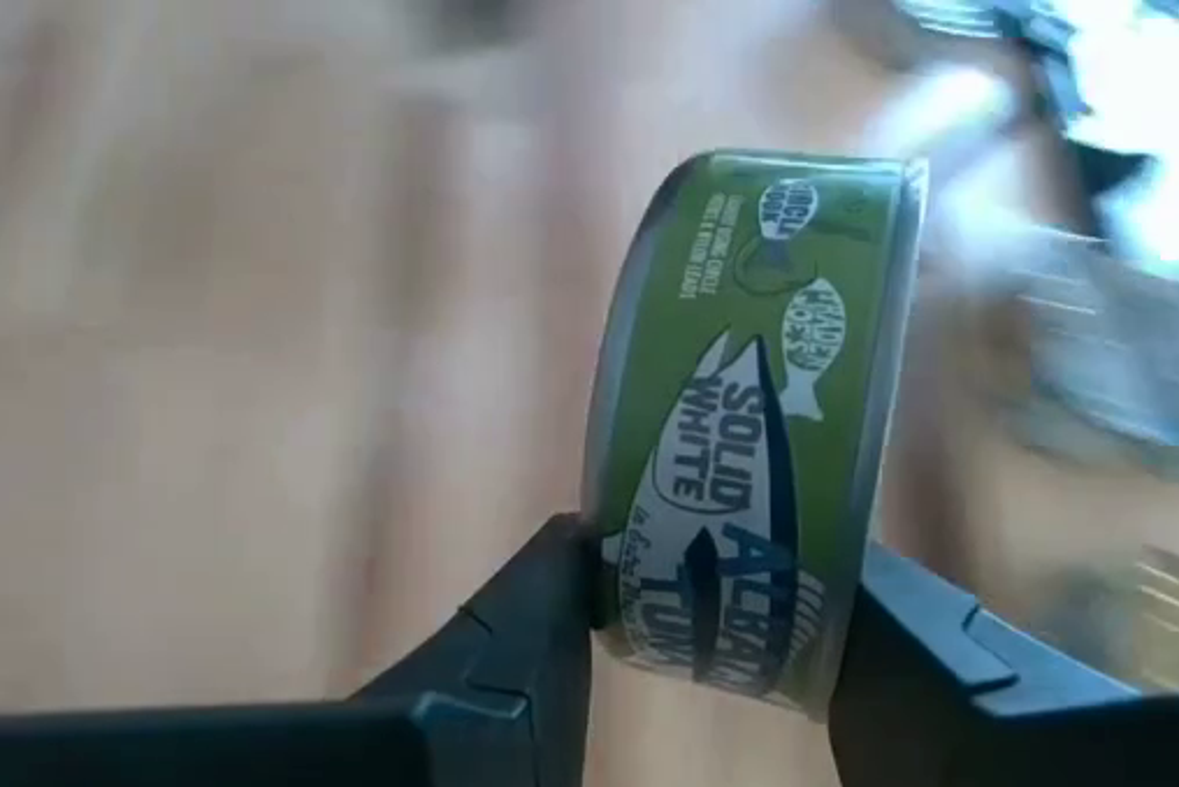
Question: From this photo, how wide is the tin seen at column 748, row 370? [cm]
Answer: 3.3 cm

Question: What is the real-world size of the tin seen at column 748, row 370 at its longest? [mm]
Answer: 66 mm

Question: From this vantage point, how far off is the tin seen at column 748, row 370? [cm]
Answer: 8.2 cm

